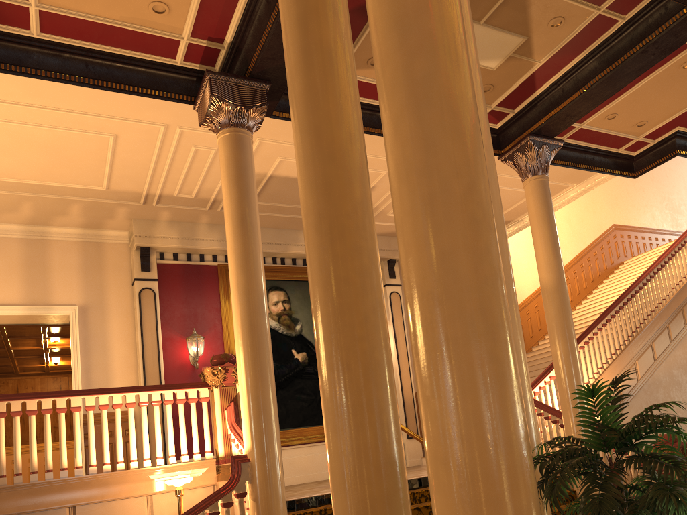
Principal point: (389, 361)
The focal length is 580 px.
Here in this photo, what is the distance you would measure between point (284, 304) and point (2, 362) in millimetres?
6179

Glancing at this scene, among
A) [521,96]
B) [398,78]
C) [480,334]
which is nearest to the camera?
[480,334]

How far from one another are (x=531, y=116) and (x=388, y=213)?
3736 millimetres

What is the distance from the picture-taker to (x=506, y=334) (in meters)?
1.90

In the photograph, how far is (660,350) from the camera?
10832 millimetres

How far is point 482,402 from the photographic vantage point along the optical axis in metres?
1.81

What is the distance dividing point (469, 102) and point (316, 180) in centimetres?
92

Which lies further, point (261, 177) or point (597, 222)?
point (597, 222)

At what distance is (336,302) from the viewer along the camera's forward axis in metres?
2.61

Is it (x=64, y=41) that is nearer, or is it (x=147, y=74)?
(x=64, y=41)

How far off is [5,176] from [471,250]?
8.53 meters

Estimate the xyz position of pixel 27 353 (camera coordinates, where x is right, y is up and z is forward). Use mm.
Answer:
(-7223, 166, 11626)

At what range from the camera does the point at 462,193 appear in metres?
1.92

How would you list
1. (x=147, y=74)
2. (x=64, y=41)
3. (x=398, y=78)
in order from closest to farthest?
(x=398, y=78)
(x=64, y=41)
(x=147, y=74)

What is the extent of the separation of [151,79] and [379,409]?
5353 mm

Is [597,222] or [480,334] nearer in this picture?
[480,334]

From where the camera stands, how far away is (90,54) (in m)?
5.74

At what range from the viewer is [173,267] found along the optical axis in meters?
10.3

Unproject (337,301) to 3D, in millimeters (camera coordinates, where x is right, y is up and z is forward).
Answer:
(-238, 268, 2608)

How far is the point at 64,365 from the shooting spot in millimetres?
13257

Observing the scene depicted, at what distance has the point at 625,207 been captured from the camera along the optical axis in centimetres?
1735

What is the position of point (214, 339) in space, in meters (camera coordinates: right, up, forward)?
(-3.14, 0.39, 10.44)

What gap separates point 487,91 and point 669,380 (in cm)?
652
